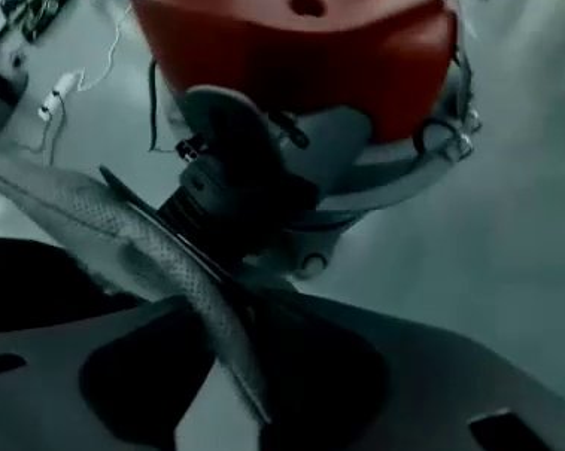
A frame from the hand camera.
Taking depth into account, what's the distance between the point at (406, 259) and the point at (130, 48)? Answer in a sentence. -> It comes to 46.2 inches.
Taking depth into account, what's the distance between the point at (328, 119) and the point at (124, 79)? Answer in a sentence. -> It comes to 34.4 inches.
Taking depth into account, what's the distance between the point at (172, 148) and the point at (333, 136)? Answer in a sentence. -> It comes to 21.7 inches.
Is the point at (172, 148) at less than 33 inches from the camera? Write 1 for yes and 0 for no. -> 1
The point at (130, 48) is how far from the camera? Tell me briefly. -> Roughly 23.3 inches.
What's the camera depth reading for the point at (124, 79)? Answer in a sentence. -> The camera is 22.4 inches from the point at (124, 79).
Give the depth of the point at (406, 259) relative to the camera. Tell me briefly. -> Roughly 19.3 inches from the viewpoint.
